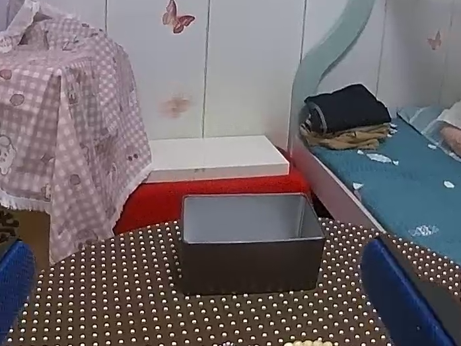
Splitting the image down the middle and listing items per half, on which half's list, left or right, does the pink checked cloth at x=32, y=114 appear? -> left
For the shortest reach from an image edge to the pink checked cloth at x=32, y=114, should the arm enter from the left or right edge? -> left
